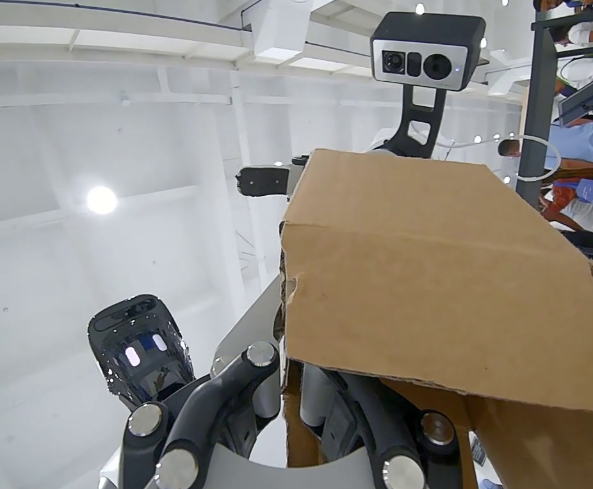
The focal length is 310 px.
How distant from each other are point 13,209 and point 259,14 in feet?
10.300

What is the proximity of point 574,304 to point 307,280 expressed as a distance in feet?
0.230

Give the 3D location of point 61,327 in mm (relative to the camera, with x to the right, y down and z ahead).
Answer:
(-2482, 875, 3122)

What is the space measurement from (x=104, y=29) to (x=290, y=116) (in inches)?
85.38

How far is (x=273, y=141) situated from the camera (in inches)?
165.42

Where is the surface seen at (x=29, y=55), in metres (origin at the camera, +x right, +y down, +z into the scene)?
(-2.377, -1.677, 2.704)

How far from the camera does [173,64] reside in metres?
3.435

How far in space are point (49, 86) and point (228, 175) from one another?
1881mm

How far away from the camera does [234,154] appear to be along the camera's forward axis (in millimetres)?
3971

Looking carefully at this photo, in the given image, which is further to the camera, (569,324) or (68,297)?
(68,297)

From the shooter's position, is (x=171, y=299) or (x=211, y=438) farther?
(x=171, y=299)

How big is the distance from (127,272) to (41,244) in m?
0.816

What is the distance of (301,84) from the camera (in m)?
4.306

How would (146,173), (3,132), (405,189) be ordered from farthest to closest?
(146,173) > (3,132) > (405,189)

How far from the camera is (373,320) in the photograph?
2.85 inches

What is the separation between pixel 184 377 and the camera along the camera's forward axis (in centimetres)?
54.3

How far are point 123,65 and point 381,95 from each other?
145.97 inches

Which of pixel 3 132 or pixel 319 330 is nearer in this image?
pixel 319 330

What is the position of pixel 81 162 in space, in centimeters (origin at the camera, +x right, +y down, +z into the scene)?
(-218.1, -80.9, 311.5)

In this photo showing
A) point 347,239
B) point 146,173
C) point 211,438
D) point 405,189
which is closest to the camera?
point 211,438

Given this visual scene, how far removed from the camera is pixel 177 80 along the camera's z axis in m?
3.543

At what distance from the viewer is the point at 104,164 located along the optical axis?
10.603 ft

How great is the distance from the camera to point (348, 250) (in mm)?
85
